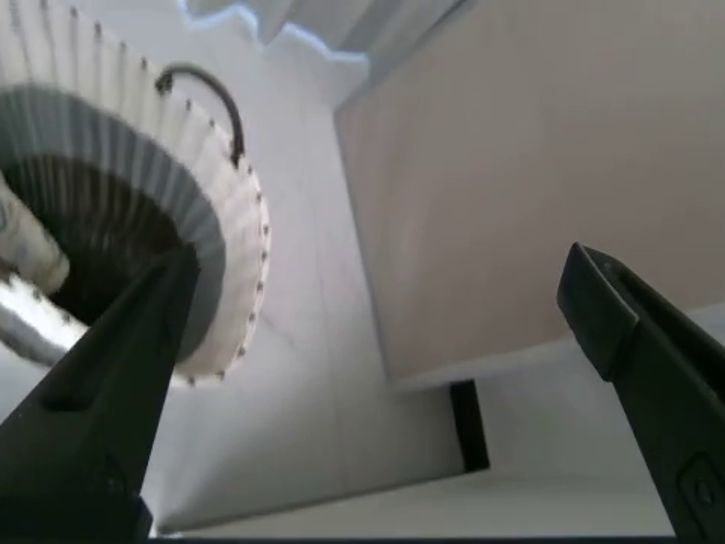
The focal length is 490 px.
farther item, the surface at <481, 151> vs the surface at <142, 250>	The surface at <481, 151>.
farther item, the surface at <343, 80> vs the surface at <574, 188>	The surface at <343, 80>.
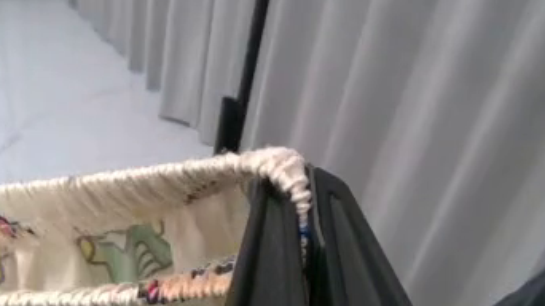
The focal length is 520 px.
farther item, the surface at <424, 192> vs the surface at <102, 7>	The surface at <102, 7>.
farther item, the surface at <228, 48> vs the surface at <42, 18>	The surface at <42, 18>.
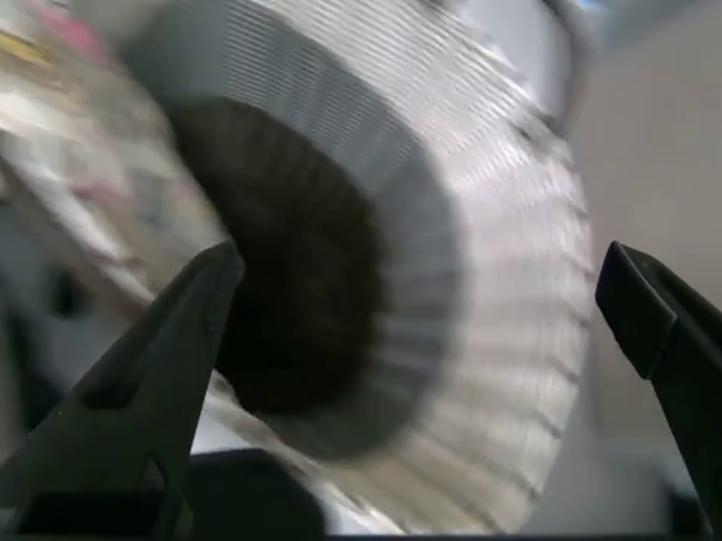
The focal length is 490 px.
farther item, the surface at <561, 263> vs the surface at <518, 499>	The surface at <561, 263>.
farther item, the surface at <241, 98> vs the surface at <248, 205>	The surface at <248, 205>.
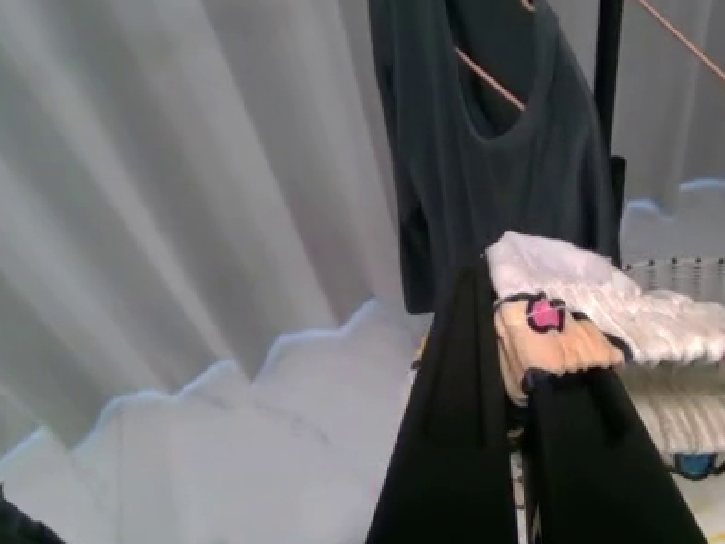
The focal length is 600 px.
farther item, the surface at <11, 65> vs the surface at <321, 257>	The surface at <321, 257>.
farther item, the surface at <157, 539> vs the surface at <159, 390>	The surface at <159, 390>.
